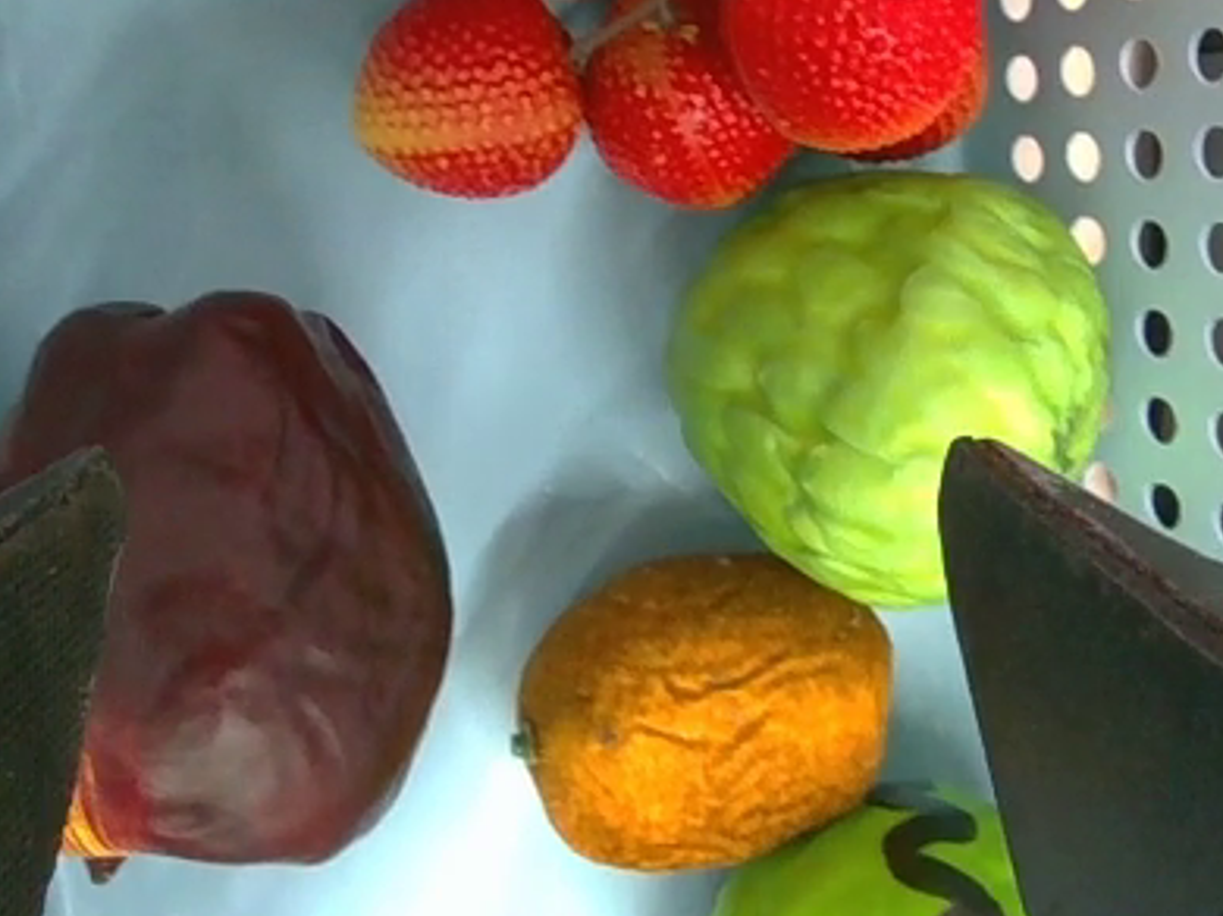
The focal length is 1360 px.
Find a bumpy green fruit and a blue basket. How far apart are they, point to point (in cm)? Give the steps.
Bumpy green fruit: pixel (892, 327), depth: about 20.1 cm
Blue basket: pixel (23, 117), depth: about 23.1 cm
Gap across the image: about 14.5 cm
Depth gap = 23.1 - 20.1 = 3.0 cm
Total distance = sqrt(gap across the image^2 + depth gap^2) = sqrt(14.5^2 + 3.0^2) = 14.8 cm
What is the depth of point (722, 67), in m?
0.21
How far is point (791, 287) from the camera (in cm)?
21.2
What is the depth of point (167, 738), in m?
0.18
